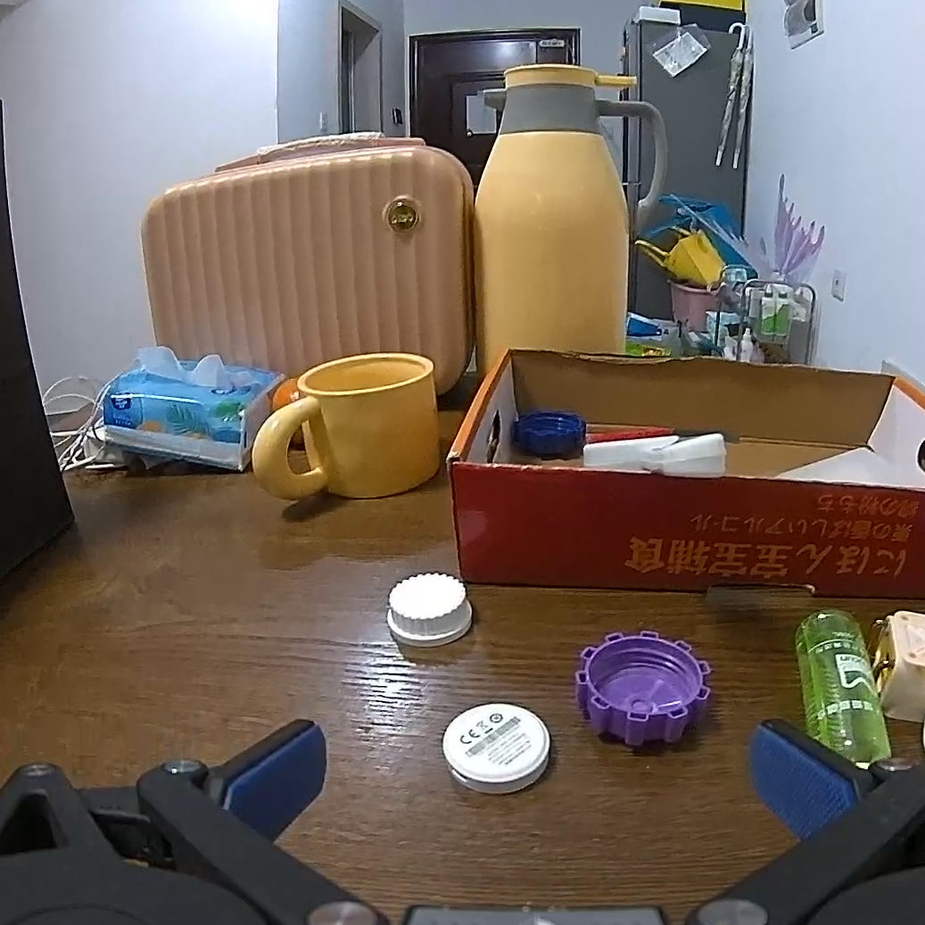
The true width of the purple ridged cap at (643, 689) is 2 inches.
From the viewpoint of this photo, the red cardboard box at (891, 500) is 12 inches away.
